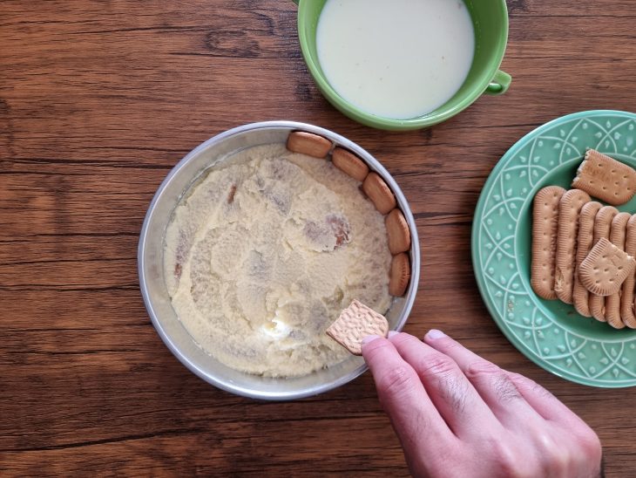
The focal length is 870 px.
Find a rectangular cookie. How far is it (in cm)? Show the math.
Position in the image: (583, 254)
Edges: (578, 312), (589, 202)
Apparent span = sqrt((589 - 578)**2 + (312 - 202)**2) = 111 px
Physical span ~ 8.4 cm
Distance = focal length * physical span / apparent span = 870 * 8.4 / 111 = 65.8 cm
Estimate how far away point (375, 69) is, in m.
0.622
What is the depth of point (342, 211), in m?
0.648
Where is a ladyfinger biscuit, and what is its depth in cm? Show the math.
Position in the image: (598, 235)
Edges: (597, 319), (605, 206)
Apparent span = sqrt((605 - 597)**2 + (319 - 206)**2) = 113 px
Physical span ~ 8.6 cm
Distance = focal length * physical span / apparent span = 870 * 8.6 / 113 = 66.2 cm
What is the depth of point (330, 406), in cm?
66.6
